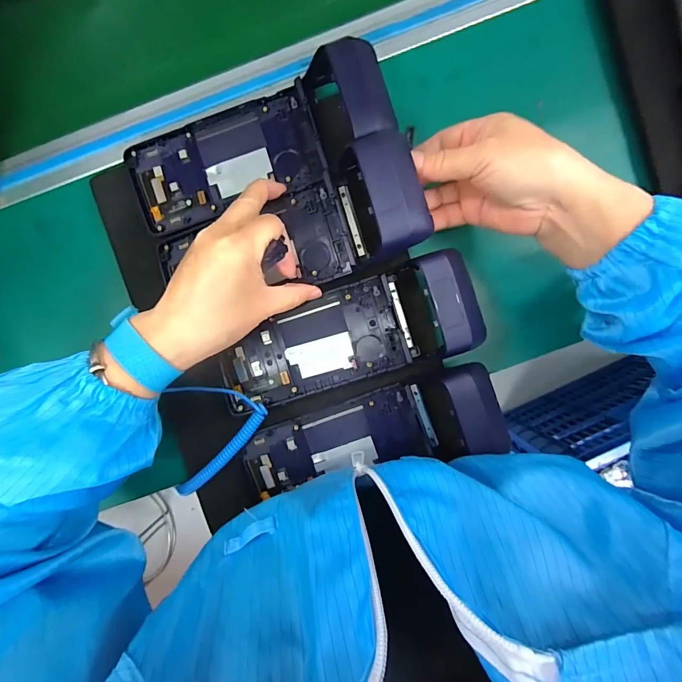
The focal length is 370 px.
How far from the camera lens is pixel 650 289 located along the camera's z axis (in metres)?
0.222

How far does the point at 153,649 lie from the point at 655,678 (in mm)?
214

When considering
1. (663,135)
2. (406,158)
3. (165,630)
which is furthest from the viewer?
(663,135)

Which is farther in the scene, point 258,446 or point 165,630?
point 258,446

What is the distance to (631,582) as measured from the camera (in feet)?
0.574

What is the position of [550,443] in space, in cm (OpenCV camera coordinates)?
(47.6, 23.3, 84.4)

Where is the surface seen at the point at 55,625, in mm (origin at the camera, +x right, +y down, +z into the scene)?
(-149, 148, 194)

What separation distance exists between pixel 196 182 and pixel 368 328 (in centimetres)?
19.6

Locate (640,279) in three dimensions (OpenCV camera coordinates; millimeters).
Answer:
(181, -37, 225)

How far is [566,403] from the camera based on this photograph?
1.027 m

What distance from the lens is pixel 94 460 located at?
210 millimetres

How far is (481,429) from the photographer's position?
277 millimetres

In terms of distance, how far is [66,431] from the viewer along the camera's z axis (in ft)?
0.673

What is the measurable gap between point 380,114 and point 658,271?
0.211 meters

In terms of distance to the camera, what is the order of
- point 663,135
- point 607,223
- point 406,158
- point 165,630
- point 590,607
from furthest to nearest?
point 663,135, point 406,158, point 607,223, point 165,630, point 590,607

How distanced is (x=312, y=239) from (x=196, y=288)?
0.107 metres

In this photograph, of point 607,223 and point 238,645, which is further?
point 607,223

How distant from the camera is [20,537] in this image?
0.216 meters

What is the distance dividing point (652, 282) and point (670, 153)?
177mm

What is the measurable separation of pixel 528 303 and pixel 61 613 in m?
0.390

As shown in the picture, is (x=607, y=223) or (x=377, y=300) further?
(x=377, y=300)

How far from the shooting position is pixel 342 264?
0.296 meters

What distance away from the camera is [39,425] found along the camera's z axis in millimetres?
205
